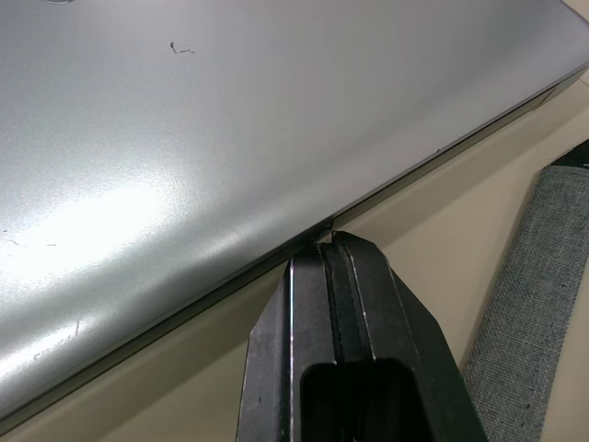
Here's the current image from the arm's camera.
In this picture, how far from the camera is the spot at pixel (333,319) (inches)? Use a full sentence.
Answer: Relative to the camera, the spot at pixel (333,319) sits at a depth of 2.5 inches.
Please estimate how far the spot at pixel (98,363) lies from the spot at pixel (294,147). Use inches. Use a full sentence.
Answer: The 3D distance between the spot at pixel (98,363) and the spot at pixel (294,147) comes to 2.7 inches.
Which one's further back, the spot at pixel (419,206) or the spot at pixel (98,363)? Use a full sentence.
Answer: Between the spot at pixel (419,206) and the spot at pixel (98,363), the more distant from the lens is the spot at pixel (419,206).
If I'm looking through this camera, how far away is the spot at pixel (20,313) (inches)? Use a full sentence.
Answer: The camera sees the spot at pixel (20,313) at a depth of 2.9 inches.
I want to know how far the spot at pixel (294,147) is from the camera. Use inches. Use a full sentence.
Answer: The spot at pixel (294,147) appears at a camera distance of 3.8 inches.
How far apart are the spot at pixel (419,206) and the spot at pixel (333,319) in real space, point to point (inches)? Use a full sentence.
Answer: The actual distance between the spot at pixel (419,206) and the spot at pixel (333,319) is close to 2.4 inches.
